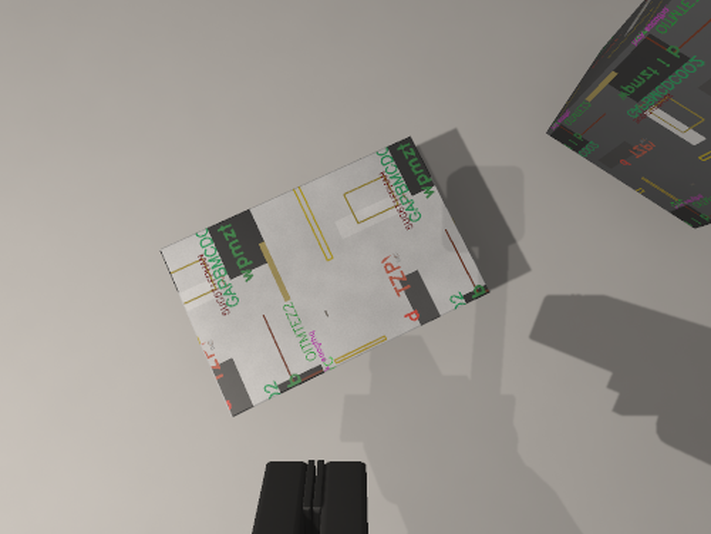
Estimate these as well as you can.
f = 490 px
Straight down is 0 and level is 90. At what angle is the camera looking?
about 9 deg
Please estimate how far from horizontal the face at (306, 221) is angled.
about 0 deg
